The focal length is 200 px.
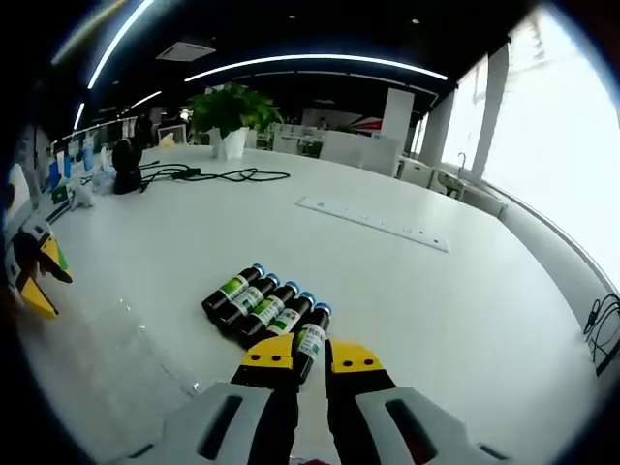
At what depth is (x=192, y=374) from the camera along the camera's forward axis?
9.9cm

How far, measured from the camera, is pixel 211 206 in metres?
0.324

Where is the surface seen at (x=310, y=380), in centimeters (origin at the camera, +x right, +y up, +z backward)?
(-0.6, -9.6, -11.7)

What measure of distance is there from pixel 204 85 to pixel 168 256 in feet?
22.940

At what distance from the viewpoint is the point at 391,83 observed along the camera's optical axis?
3.699 meters

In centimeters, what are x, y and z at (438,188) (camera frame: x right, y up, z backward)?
(144.3, 61.5, -212.6)

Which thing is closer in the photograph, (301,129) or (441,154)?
(441,154)

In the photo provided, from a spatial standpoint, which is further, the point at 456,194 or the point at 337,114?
the point at 337,114

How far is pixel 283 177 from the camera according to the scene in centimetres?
53.1

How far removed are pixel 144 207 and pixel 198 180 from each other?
0.598 ft

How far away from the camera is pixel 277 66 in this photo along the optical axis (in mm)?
3648

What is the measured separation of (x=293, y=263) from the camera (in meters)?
0.227

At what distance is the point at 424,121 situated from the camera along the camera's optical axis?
4595 millimetres

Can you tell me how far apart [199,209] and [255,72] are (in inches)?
232.23

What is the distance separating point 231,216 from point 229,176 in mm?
248

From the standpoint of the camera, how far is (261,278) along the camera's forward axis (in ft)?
0.600

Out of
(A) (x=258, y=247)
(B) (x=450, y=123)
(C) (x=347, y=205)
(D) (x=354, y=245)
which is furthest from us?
(B) (x=450, y=123)

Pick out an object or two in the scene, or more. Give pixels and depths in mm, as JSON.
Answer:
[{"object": "desk", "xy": [407, 290], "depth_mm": 213}]
